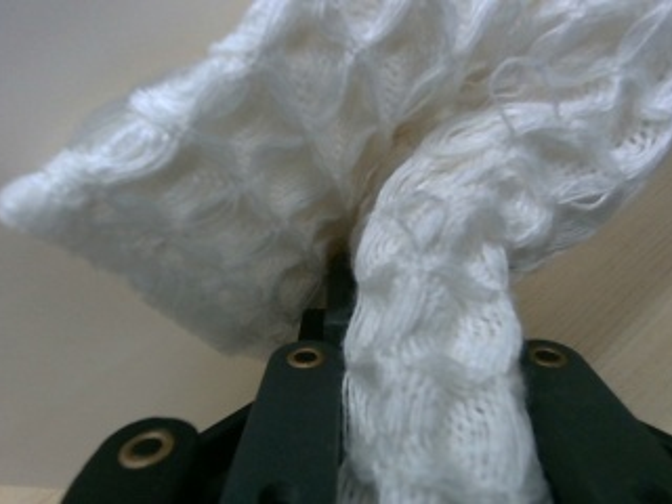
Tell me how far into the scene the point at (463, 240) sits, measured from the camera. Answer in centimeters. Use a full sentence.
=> Relative to the camera, the point at (463, 240) sits at a depth of 7.5 centimetres.
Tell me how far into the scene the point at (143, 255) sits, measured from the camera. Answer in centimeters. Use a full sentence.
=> Relative to the camera, the point at (143, 255) sits at a depth of 8.4 centimetres.
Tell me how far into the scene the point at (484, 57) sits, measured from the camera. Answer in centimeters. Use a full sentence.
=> Relative to the camera, the point at (484, 57) sits at a depth of 8.1 centimetres.
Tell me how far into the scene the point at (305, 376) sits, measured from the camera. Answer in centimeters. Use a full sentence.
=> Relative to the camera, the point at (305, 376) sits at a depth of 7.2 centimetres.
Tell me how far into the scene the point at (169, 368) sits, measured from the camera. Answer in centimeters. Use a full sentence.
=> Relative to the camera, the point at (169, 368) sits at a depth of 18.5 centimetres.
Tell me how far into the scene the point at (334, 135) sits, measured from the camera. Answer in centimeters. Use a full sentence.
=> Relative to the camera, the point at (334, 135) sits at a depth of 8.3 centimetres.
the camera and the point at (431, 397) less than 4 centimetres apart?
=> nope
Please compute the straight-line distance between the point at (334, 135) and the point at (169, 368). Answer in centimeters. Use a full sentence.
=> A straight line from the point at (334, 135) to the point at (169, 368) would be 13.9 centimetres long.
